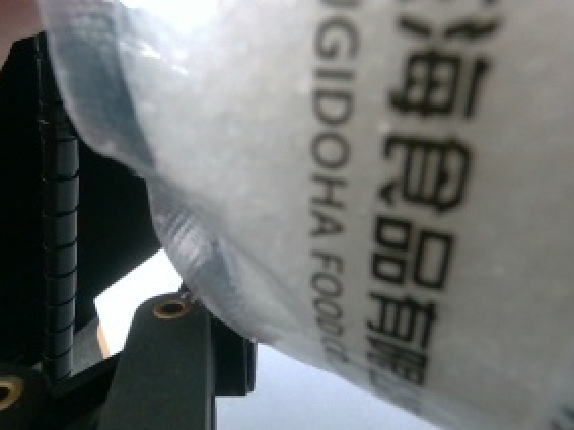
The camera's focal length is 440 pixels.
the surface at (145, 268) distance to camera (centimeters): 38.3
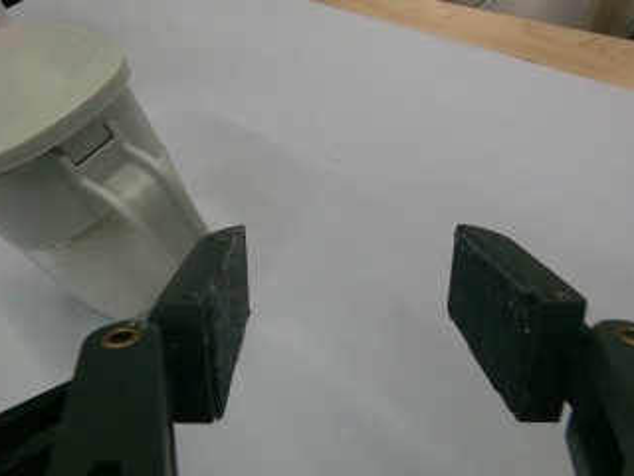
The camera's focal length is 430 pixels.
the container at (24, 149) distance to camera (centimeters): 13.1
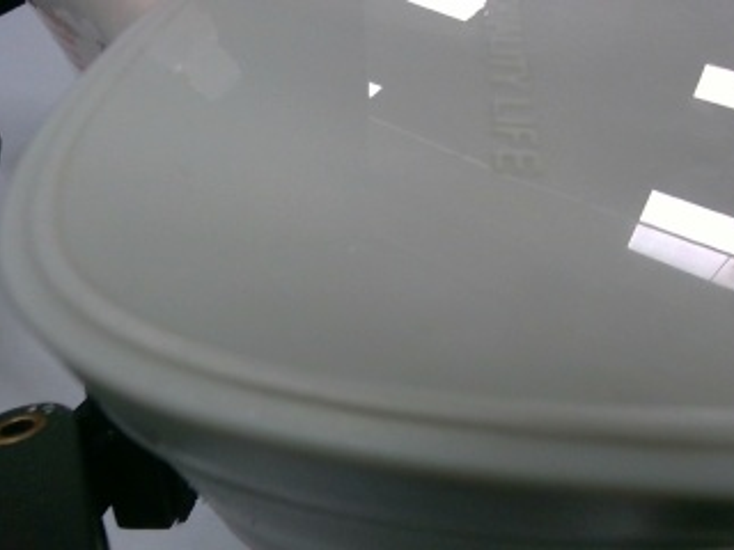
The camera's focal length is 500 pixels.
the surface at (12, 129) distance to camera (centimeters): 28.1
